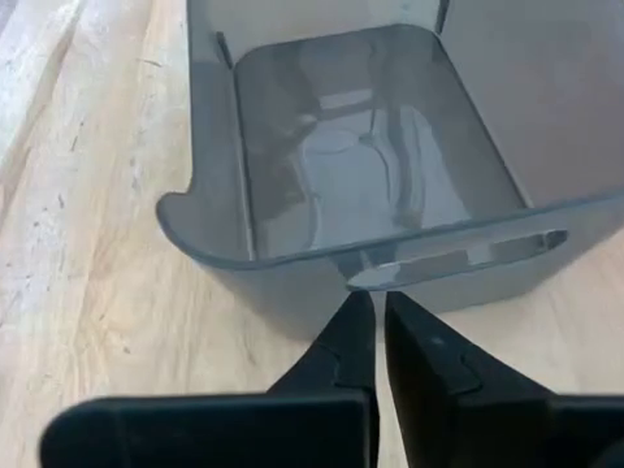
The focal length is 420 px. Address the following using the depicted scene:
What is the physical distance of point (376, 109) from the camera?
0.22m

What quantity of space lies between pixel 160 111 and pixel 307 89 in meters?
0.08

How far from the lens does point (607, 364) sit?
146mm

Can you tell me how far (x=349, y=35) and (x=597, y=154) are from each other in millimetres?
160

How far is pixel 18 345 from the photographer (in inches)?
6.82

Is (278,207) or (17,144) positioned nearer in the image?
(278,207)

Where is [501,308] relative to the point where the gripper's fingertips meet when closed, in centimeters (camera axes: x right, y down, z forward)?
(5.7, 1.1, 5.3)

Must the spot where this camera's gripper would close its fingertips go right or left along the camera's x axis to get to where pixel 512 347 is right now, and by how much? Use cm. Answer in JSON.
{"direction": "right", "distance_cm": 5.8}

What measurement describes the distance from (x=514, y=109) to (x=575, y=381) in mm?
121

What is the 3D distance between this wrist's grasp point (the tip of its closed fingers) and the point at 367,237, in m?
0.08

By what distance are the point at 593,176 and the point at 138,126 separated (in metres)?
0.22

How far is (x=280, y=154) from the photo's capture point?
21.1cm

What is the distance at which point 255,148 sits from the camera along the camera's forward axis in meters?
0.21

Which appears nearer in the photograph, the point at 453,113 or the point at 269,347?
the point at 269,347

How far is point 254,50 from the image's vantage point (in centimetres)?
25.3

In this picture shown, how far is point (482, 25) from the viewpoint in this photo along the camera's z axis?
0.684 ft

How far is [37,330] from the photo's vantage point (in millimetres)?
176

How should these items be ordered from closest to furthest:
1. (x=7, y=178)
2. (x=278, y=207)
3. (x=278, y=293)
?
1. (x=278, y=293)
2. (x=278, y=207)
3. (x=7, y=178)

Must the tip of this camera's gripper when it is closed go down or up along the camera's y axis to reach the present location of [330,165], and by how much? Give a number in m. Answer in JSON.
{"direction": "up", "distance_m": 0.052}

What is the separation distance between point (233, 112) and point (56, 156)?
94 millimetres

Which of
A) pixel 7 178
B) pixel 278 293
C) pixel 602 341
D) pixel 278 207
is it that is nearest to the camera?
pixel 278 293

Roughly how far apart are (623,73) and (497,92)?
0.07 meters

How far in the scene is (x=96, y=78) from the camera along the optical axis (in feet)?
0.83

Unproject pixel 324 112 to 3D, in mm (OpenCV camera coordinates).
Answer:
(7, -64, 222)

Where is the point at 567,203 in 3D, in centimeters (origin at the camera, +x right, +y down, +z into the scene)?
(6.4, -0.8, 10.0)

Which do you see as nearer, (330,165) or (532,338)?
(532,338)

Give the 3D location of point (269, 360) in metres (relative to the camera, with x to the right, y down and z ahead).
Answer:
(-0.016, 0.048, 0.161)
